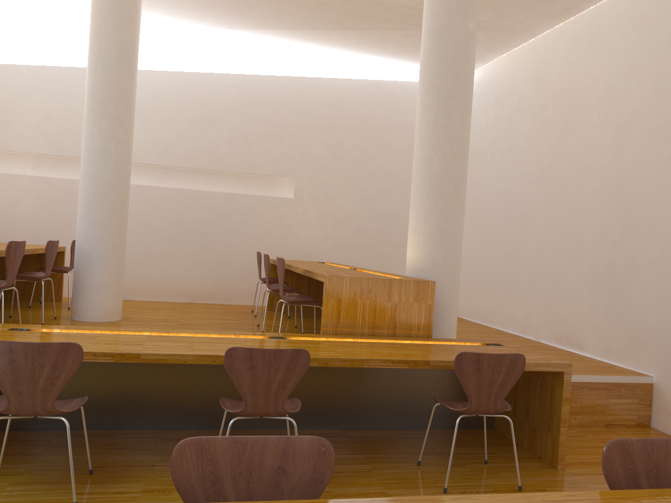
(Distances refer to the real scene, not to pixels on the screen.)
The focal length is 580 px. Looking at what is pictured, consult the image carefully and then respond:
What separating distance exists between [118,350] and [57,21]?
18.4 feet

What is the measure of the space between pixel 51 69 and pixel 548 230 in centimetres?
578

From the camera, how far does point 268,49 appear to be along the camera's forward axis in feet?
24.1

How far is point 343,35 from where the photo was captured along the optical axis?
260 inches

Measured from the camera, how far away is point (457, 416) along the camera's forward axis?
3.91 m

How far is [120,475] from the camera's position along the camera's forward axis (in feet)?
9.15

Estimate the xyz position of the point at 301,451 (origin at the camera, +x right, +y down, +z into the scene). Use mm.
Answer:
(-82, 489, 1419)

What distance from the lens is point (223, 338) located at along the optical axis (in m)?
3.30

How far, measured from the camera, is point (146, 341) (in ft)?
10.0

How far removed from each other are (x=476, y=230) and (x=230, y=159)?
125 inches

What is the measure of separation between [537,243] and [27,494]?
194 inches

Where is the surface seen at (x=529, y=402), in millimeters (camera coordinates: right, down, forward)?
(1195, 932, 3586)

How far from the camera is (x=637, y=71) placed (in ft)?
15.3

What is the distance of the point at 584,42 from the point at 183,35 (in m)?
4.53

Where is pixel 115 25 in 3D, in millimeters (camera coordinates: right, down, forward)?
(-1924, -1970, 5071)

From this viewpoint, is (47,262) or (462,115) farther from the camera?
(47,262)

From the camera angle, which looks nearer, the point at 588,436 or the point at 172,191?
the point at 588,436

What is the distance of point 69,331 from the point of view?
10.7ft

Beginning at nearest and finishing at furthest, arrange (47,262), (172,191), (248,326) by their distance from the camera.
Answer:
(47,262) < (248,326) < (172,191)

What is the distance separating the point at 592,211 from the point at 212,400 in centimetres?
362

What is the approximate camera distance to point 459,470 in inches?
124

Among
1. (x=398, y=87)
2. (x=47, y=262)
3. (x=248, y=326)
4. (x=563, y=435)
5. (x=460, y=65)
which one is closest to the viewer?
(x=563, y=435)
